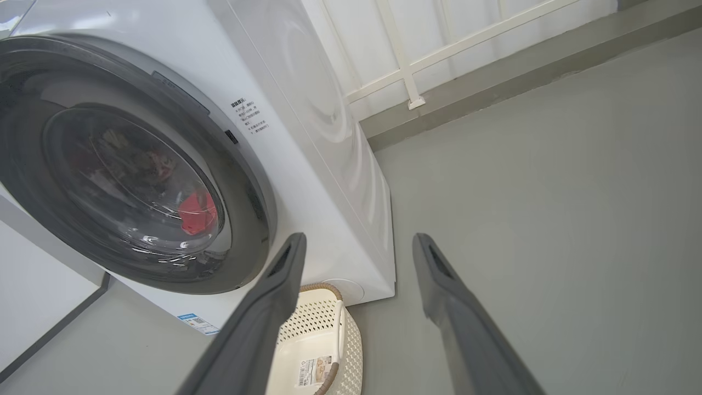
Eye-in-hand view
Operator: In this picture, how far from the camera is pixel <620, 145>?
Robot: That's 23.2 in.
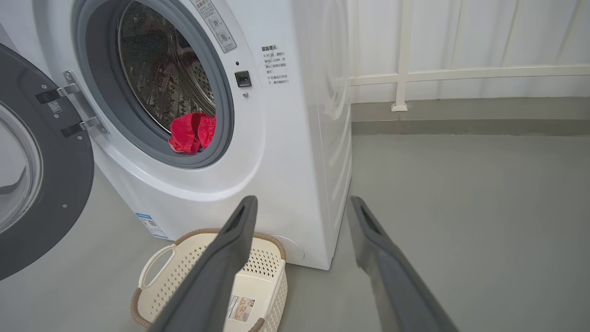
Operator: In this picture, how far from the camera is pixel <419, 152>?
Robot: That's 33.8 in.
